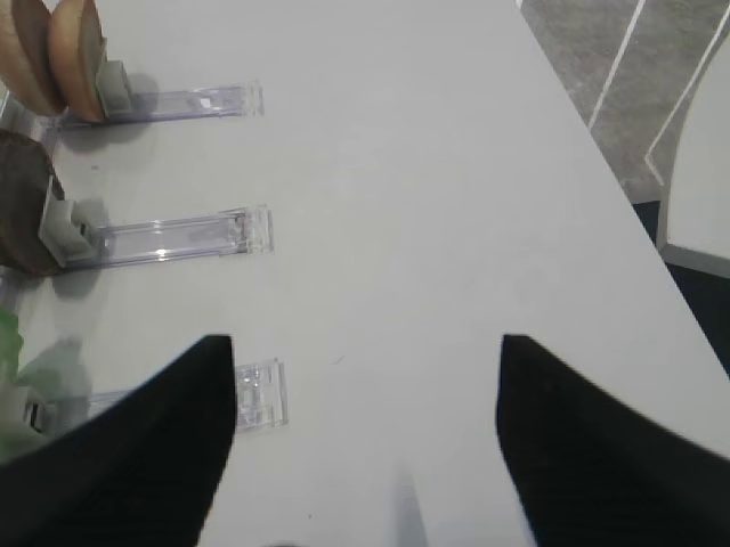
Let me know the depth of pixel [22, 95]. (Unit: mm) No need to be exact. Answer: about 400mm
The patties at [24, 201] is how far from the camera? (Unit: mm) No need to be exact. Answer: about 340mm
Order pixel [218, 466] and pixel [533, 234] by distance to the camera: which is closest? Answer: pixel [218, 466]
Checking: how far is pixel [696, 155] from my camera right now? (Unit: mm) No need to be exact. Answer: about 510mm
